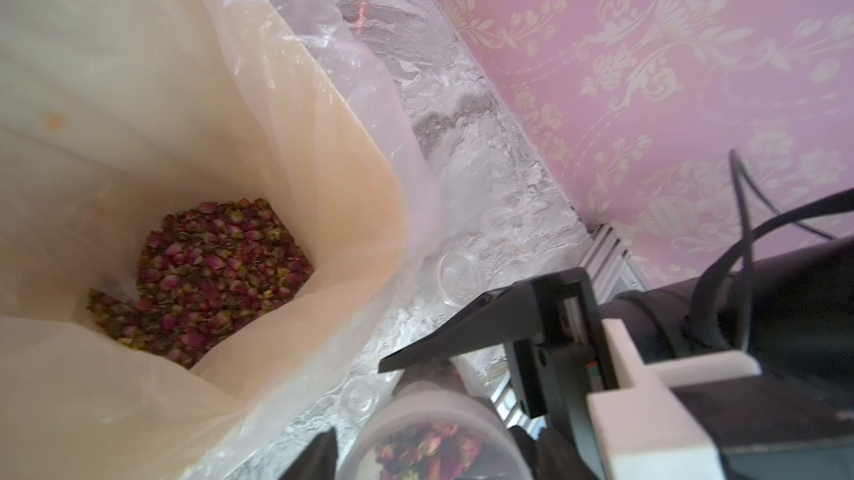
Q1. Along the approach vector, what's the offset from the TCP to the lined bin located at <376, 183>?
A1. About 12.6 centimetres

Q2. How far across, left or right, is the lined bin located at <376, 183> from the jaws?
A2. 3.7 centimetres to the left

